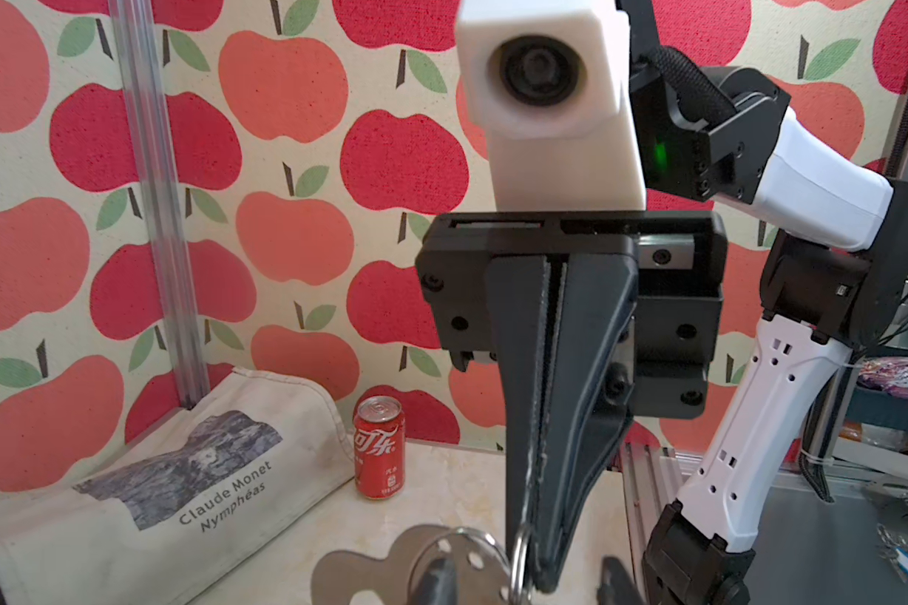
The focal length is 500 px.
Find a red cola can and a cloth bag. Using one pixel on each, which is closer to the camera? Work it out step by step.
Red cola can: at (381, 424), depth ≈ 61.9 cm
Cloth bag: at (89, 559), depth ≈ 45.8 cm
Compare the depths: 45.8 < 61.9
Closer to the camera: cloth bag
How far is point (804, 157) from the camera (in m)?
0.327
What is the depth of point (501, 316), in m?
0.142
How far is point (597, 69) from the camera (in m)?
0.110
